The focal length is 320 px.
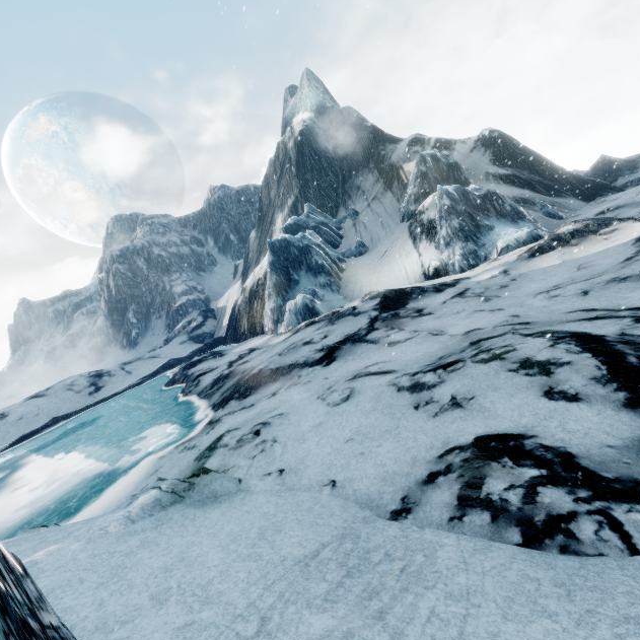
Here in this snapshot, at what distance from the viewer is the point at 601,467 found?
3027 mm

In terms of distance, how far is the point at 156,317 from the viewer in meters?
58.5

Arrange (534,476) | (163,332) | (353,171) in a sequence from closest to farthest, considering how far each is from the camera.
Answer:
(534,476) → (353,171) → (163,332)

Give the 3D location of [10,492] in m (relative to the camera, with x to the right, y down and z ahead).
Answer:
(-12.42, 6.90, 13.02)

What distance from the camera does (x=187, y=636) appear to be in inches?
91.6

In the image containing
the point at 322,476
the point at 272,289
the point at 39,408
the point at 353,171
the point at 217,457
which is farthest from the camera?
the point at 353,171

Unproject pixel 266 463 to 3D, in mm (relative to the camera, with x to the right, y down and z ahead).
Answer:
(-998, 2638, 5999)

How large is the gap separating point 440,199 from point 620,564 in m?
24.9

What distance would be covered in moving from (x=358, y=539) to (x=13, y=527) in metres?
12.0

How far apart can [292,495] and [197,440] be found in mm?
5650

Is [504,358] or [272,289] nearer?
[504,358]

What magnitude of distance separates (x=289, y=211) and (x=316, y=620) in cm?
4266

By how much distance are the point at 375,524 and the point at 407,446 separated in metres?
1.57

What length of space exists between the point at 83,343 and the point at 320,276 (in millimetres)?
59845

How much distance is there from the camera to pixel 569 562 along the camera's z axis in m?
2.24

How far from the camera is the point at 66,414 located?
1032 inches

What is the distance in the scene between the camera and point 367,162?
1669 inches

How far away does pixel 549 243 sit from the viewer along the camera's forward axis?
14.8 m

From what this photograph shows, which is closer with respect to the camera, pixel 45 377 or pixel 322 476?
pixel 322 476

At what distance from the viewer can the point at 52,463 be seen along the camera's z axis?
1521cm

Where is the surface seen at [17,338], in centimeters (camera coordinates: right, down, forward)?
(-7083, 420, 7605)

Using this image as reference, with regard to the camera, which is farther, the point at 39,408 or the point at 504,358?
the point at 39,408

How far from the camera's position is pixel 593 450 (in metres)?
3.31
